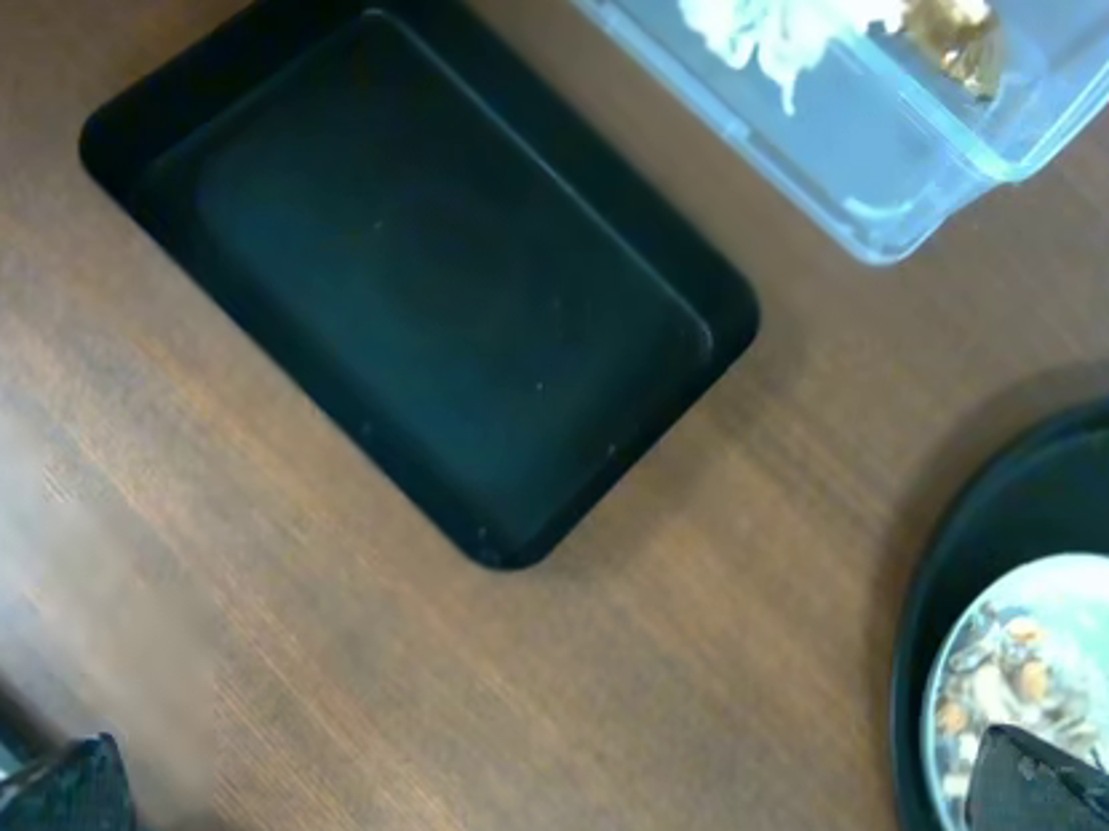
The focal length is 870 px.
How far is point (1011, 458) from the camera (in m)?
0.45
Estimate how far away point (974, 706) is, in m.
0.42
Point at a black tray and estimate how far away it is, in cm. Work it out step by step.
Position in the image: (370, 180)
Edges: (286, 368), (556, 98)
Apparent size = sqrt((556 - 286)^2 + (368 - 98)^2) = 382 px
Real size ≈ 19.7 cm
Depth = focal length * real size / apparent size = 870 * 19.7 / 382 = 44.9 cm
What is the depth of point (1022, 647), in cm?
43.3
